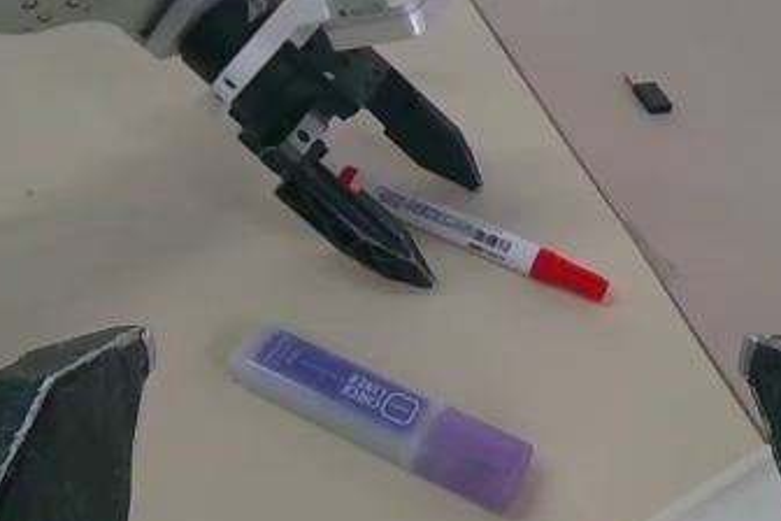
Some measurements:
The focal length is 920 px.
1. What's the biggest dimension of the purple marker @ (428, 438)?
about 4.3 inches
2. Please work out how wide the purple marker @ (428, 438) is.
about 1.0 inches
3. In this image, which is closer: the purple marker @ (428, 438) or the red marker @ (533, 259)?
the purple marker
